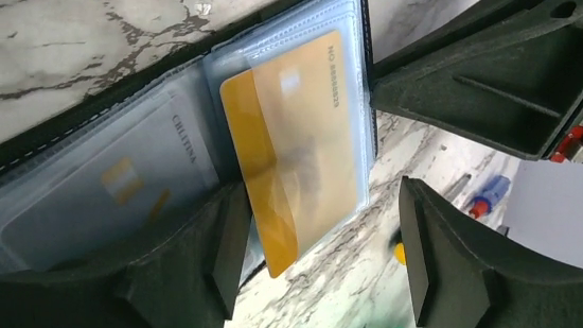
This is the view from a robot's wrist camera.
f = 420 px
From the fingertips, the distance to the wallet at x=130, y=193 comes to 6.2 centimetres.
